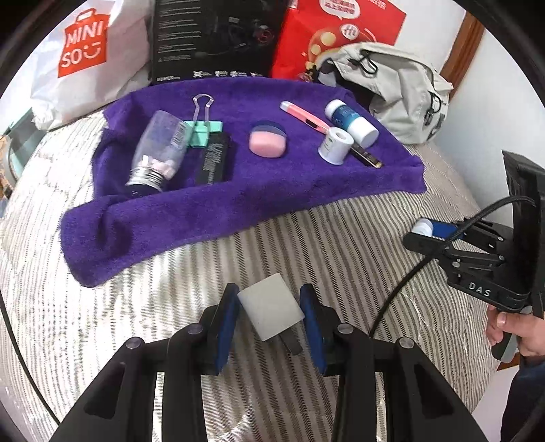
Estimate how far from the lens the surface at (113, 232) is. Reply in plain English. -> Along the camera's viewing axis, the surface at (113, 232) is 10.1 centimeters out.
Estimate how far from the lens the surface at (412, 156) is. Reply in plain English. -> Along the camera's viewing axis, the surface at (412, 156) is 21.0 centimeters out.
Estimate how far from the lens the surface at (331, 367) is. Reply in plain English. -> Along the camera's viewing axis, the surface at (331, 367) is 6.3 centimeters out.
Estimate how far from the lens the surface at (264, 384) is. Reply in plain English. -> Along the camera's viewing axis, the surface at (264, 384) is 10.2 centimeters out.
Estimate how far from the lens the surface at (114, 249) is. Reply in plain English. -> Along the camera's viewing axis, the surface at (114, 249) is 10.6 centimeters out.
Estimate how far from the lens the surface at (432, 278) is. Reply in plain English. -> Along the camera's viewing axis, the surface at (432, 278) is 16.6 centimeters out.
